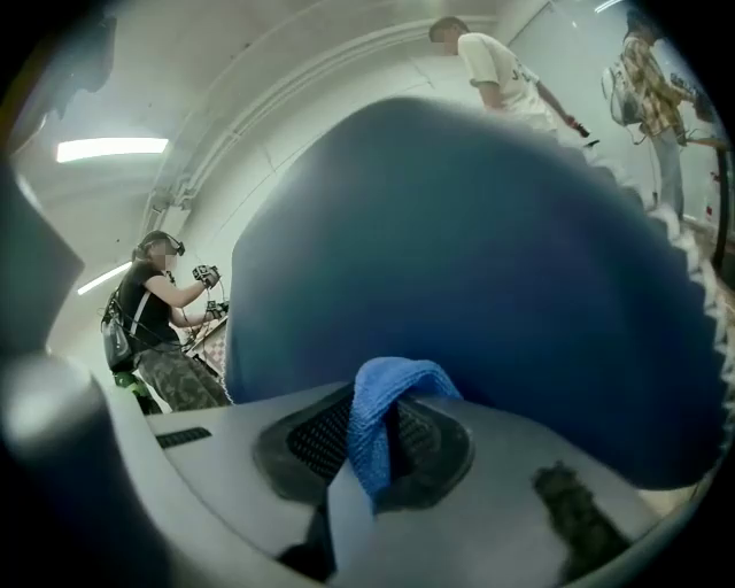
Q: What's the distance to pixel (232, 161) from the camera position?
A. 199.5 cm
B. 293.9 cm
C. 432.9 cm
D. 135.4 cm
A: A.
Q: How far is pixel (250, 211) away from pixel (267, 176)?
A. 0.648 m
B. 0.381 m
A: A.
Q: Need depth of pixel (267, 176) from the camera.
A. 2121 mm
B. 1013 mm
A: A.
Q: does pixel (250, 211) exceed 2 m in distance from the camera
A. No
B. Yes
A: B.
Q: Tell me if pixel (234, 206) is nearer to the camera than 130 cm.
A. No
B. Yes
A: A.
